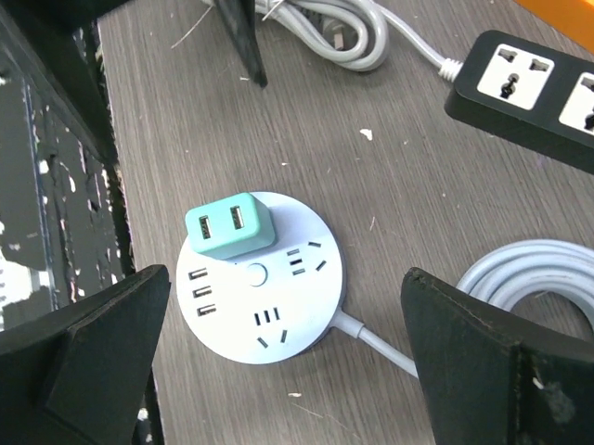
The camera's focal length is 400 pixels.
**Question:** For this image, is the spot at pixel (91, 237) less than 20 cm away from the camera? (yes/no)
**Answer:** no

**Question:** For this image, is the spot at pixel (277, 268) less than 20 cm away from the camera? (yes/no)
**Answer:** no

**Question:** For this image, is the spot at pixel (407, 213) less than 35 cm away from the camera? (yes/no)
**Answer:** yes

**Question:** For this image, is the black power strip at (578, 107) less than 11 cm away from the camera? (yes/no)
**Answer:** no

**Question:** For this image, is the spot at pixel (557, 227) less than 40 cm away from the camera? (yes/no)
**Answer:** yes

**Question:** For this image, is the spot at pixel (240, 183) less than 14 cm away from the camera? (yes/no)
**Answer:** no

